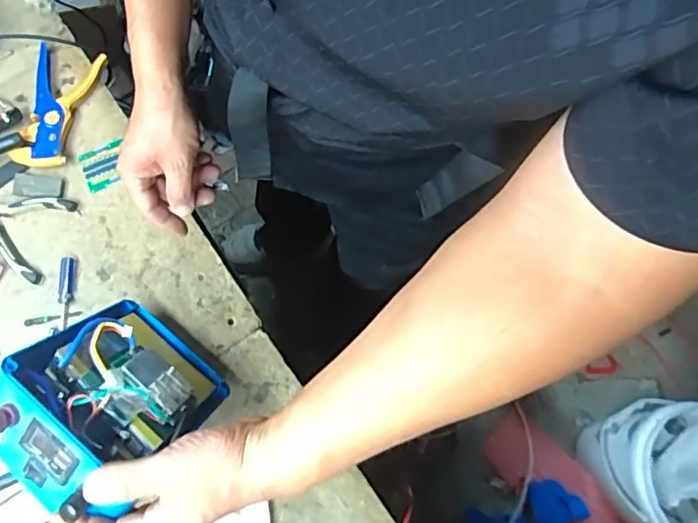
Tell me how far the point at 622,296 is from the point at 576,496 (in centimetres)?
113.0

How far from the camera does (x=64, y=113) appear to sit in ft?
2.08

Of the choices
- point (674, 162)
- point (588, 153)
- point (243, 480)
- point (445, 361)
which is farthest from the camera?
point (243, 480)

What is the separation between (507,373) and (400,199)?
1.014ft

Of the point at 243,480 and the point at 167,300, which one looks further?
the point at 167,300

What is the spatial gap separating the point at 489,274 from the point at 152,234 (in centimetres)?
44.3

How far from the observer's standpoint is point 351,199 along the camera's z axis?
63.5cm

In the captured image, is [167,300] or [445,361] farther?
[167,300]

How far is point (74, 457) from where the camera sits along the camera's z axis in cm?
40.5

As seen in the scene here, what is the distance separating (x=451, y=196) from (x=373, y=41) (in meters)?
0.25

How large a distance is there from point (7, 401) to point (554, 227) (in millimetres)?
390

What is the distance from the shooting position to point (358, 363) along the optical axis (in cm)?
36.3

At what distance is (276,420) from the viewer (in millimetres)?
400

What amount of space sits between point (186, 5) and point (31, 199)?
31.3 centimetres

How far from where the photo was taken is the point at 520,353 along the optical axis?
0.31 meters

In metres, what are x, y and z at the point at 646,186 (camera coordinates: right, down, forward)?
(0.113, -0.031, 0.251)

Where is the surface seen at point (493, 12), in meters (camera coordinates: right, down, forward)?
(0.060, -0.108, 0.254)

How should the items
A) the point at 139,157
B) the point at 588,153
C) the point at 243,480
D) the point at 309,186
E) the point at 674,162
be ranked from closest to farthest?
the point at 674,162
the point at 588,153
the point at 243,480
the point at 139,157
the point at 309,186

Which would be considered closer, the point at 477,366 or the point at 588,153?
the point at 588,153

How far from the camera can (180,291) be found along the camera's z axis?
2.076 feet

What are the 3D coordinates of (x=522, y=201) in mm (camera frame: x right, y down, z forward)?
(85, -33, 317)

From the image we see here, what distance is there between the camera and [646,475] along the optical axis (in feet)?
3.90

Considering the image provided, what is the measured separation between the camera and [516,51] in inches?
10.00
